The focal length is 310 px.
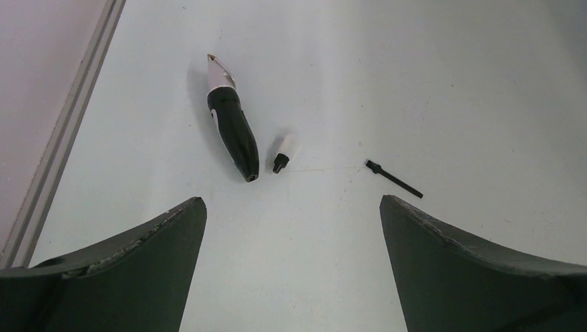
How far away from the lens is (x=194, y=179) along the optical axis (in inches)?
14.94

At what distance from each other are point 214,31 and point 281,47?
0.110 meters

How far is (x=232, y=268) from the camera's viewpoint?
339mm

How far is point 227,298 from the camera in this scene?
32.6 centimetres

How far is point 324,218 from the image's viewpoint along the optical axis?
0.368 m

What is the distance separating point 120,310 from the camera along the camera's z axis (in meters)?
0.078

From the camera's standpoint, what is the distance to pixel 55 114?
0.449 m

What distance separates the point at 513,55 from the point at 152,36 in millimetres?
582

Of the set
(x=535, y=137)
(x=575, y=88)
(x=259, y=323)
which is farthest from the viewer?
(x=575, y=88)

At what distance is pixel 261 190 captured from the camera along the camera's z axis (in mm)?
378

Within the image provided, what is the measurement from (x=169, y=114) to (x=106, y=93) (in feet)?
0.321

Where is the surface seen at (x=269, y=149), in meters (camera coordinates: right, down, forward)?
(-0.032, -0.021, 0.402)

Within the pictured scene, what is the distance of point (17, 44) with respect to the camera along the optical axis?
0.385 metres

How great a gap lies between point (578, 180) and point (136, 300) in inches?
20.97

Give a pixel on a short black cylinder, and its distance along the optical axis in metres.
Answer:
[281,164], 0.379 metres

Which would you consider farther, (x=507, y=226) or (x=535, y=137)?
(x=535, y=137)

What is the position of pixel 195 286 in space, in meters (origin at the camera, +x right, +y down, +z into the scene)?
(-0.105, 0.129, 0.329)

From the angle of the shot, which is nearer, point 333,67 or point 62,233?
point 62,233

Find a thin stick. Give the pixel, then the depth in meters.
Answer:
(394, 179), 0.391 meters

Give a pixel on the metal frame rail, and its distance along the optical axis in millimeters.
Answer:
[68,129], 434 millimeters
